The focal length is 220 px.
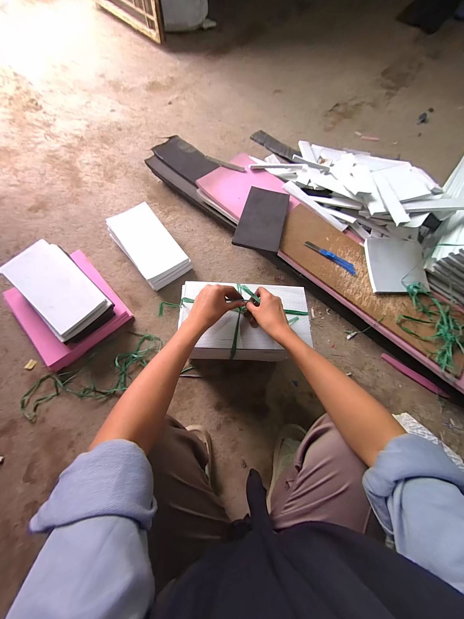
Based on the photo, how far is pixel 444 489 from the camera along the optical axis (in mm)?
201

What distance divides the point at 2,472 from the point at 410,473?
847 mm

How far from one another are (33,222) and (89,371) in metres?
0.631

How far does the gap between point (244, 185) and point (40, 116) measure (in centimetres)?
107.8

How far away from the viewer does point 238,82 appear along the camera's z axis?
1214 mm

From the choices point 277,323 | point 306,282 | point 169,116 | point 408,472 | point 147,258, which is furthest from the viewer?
point 169,116

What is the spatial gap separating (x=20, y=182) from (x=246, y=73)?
4.334ft

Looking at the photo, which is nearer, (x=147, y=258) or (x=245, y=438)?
(x=245, y=438)

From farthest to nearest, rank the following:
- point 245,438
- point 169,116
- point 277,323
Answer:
point 169,116 → point 245,438 → point 277,323

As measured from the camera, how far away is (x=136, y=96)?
1.139m

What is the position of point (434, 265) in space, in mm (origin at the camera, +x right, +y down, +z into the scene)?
(656, -143, 700)

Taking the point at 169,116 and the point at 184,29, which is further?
the point at 184,29

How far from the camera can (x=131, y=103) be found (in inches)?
43.95

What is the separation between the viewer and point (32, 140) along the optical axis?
38.80 inches

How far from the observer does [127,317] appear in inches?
26.75

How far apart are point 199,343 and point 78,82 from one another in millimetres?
1627

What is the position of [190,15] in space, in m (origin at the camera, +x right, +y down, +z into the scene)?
(-0.256, -1.820, 1.342)

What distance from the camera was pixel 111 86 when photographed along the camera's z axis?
1.146 meters

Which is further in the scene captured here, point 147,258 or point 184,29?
point 184,29

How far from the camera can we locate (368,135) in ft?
3.644

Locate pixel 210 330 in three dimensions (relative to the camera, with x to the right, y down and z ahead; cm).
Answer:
(-4.7, 4.6, 46.7)

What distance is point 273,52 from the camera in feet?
4.577

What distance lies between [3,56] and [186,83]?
1.054 meters
